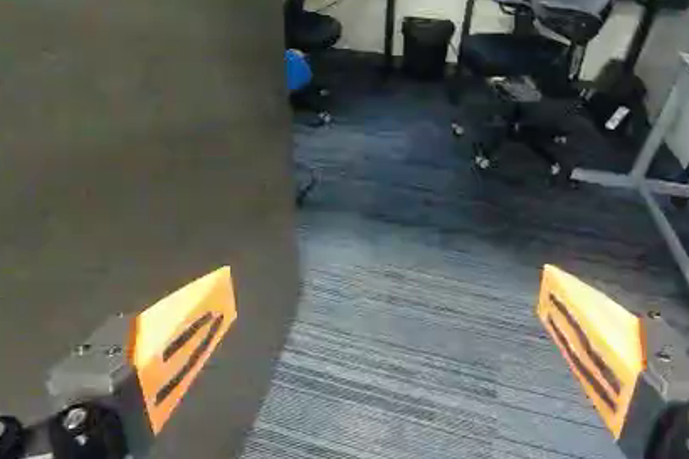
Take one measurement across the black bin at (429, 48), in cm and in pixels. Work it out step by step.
Real size: about 31.6 cm
Edges: (404, 48), (447, 48)
Size in the image = 447 - 404 = 43 px
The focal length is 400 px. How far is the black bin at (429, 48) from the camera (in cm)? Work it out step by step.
Depth = focal length * real size / size in the image = 400 * 31.6 / 43 = 294.0 cm
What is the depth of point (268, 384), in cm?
104.2
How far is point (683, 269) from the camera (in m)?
1.363
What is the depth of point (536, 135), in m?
2.299
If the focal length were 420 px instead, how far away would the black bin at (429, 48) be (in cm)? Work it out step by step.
Depth = focal length * real size / size in the image = 420 * 31.6 / 43 = 308.7 cm
